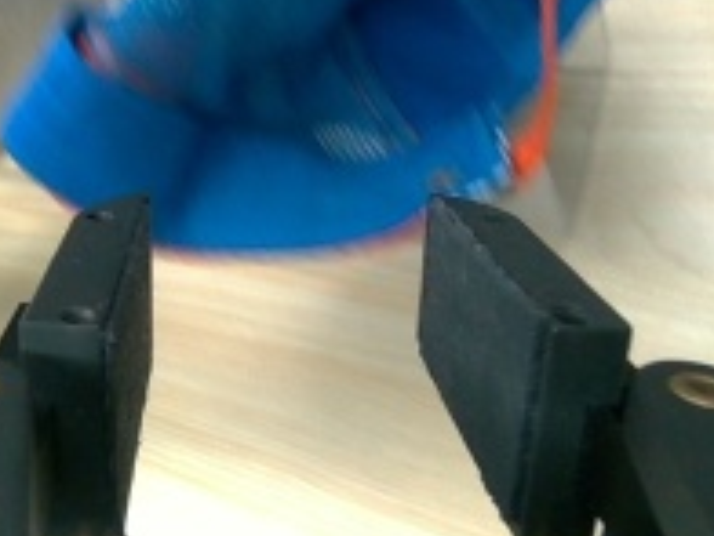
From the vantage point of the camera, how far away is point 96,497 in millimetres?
74

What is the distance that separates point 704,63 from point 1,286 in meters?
0.298

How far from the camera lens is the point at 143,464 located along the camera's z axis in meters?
0.300

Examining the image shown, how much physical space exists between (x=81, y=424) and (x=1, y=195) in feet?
1.114

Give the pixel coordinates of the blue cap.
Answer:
[344,5]

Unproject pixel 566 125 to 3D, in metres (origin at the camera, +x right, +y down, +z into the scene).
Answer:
(0.070, -0.049, 0.285)

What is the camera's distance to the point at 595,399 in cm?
7.7

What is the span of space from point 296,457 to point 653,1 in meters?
0.200

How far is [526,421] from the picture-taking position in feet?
0.258

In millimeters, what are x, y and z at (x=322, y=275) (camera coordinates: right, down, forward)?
(-14, 2, 299)

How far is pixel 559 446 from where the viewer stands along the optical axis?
0.258 ft

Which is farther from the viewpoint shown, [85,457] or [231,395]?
[231,395]

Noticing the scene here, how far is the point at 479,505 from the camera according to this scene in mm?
258

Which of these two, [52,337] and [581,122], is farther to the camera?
[581,122]

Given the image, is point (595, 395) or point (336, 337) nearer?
point (595, 395)

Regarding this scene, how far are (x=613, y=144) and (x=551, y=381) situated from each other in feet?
0.716

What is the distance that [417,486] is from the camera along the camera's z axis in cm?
26.6

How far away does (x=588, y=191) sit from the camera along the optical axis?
276mm
